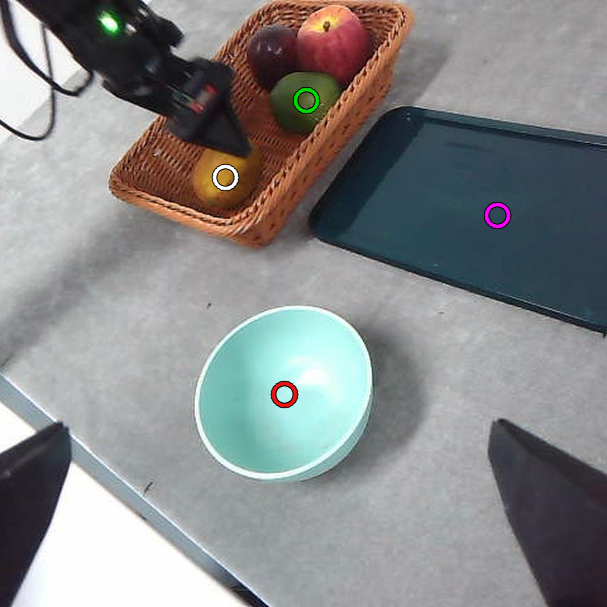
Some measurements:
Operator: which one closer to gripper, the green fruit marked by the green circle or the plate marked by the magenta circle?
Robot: the plate
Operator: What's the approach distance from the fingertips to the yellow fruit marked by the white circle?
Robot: approx. 410 mm
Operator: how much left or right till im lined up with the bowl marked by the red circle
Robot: 4 mm to the right
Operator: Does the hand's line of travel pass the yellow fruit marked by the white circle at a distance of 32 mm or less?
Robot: no
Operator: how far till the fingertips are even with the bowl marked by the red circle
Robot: approx. 259 mm
